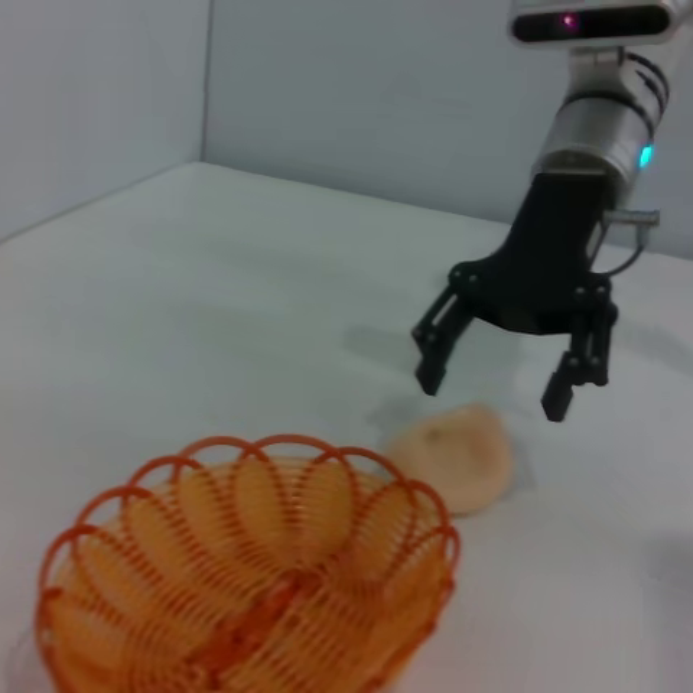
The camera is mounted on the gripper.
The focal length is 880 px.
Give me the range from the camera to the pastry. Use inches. 17.4 inches
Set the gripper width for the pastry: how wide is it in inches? 2.1 inches
